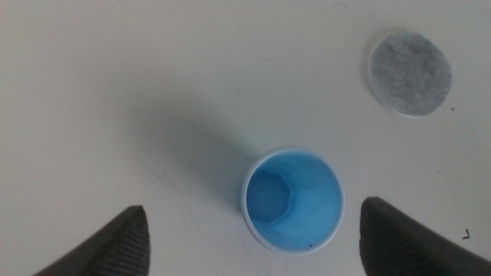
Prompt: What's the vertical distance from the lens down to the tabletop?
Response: 29.7 cm

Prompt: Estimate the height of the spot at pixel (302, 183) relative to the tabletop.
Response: 3.1 cm

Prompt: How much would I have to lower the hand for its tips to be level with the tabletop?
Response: 17.8 cm

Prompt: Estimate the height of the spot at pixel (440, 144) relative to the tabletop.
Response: 0.0 cm

